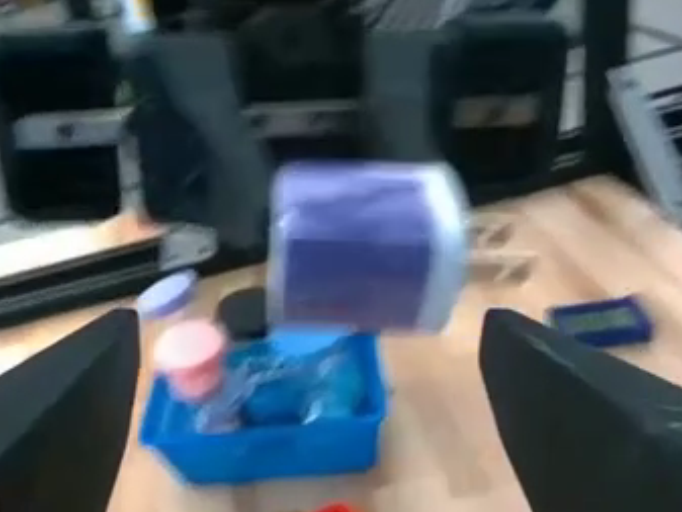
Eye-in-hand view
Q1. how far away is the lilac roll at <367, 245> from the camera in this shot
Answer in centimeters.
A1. 12.0 cm

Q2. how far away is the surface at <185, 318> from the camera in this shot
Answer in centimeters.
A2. 42.5 cm

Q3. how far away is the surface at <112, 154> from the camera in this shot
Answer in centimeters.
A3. 19.8 cm

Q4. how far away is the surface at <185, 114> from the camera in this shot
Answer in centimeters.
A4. 17.4 cm

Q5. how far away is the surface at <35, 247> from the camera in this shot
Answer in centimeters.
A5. 70.3 cm

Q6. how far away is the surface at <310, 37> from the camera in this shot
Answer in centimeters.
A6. 20.5 cm

